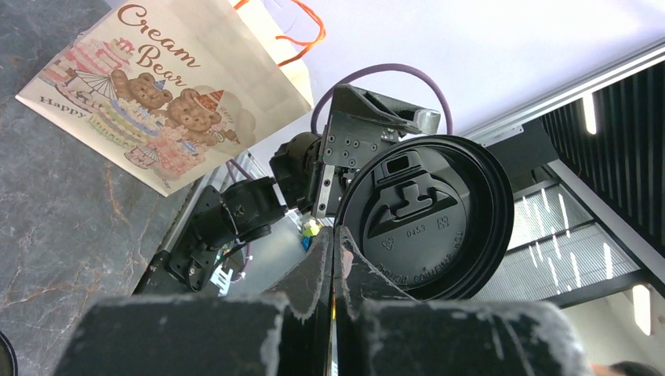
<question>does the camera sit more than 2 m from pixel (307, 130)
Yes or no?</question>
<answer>no</answer>
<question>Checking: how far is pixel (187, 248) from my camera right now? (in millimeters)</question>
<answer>approximately 504 mm</answer>
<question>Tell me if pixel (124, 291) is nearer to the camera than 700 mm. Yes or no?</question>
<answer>yes</answer>
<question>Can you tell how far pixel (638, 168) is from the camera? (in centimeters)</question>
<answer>approximately 310.9 cm</answer>
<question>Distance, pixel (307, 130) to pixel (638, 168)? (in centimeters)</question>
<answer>approximately 367.9 cm</answer>
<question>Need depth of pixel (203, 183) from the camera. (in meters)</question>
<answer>approximately 0.615 m</answer>
